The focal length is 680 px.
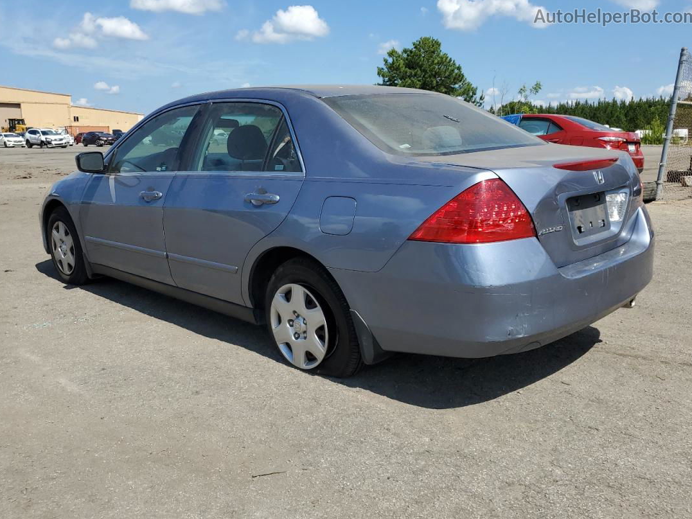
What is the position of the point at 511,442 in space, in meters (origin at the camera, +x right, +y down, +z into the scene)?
(0.72, 0.80, 2.95)

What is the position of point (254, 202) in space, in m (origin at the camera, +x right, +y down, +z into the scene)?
(-0.52, -0.33, 3.83)

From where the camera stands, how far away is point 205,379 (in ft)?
12.3

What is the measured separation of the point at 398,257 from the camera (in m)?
3.10

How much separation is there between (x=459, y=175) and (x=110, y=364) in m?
2.36

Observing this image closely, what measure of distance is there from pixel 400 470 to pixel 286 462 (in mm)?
481

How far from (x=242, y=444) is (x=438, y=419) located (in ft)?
3.04

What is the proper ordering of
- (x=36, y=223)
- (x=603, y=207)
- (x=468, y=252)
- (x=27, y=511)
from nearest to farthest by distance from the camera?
(x=27, y=511) → (x=468, y=252) → (x=603, y=207) → (x=36, y=223)

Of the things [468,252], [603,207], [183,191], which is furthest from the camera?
[183,191]

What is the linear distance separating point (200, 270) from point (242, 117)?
998mm

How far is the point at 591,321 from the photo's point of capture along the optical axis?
3376 millimetres

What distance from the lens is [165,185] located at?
4567 mm

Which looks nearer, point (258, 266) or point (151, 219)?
point (258, 266)

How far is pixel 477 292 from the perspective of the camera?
2.93 m

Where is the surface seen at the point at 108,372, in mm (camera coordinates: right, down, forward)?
(-1370, 650, 3849)

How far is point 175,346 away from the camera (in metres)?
4.29

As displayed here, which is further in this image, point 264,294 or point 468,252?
point 264,294

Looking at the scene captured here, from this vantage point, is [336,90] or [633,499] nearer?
[633,499]

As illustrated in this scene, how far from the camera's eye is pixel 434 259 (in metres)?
2.99

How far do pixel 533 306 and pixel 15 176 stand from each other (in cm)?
1961

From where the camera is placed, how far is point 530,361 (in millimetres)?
3885

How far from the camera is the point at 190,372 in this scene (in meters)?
3.85

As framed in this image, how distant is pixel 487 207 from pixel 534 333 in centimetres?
62
